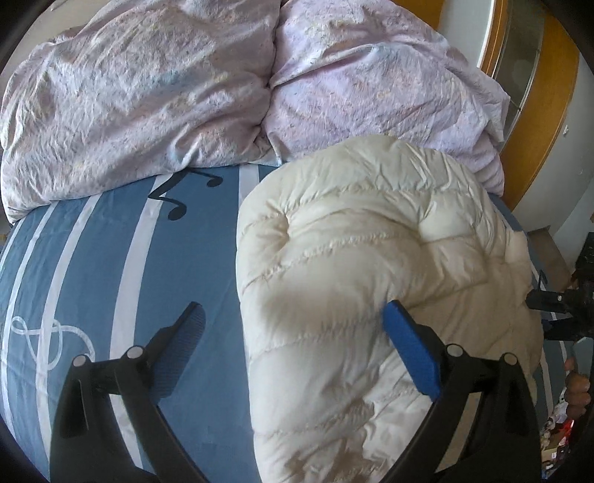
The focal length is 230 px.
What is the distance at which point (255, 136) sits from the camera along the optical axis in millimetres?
321

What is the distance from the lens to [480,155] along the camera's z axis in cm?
32.8

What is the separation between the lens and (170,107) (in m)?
0.248

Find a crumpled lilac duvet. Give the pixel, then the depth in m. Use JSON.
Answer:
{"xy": [167, 93], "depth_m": 0.232}

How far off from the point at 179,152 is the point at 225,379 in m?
0.295

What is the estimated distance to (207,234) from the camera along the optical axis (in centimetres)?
25.0

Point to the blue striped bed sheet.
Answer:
(92, 282)

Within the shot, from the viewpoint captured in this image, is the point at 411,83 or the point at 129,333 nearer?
the point at 129,333

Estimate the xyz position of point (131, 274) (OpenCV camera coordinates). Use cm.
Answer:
(-18.0, 3.5, 20.2)

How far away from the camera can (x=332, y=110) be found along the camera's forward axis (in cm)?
29.5

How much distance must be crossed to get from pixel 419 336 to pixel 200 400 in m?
0.170

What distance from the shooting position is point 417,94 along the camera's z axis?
0.258 meters

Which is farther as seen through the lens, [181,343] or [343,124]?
[343,124]

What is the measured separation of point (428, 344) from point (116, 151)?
0.398 metres

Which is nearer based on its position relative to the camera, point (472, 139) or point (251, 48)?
point (251, 48)

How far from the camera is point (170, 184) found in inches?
11.67

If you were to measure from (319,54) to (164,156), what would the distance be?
0.267m

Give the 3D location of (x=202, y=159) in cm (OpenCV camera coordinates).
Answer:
(-13.6, -12.2, 30.1)

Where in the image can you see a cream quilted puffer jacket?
(371, 267)

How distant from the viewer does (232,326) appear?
0.190 meters
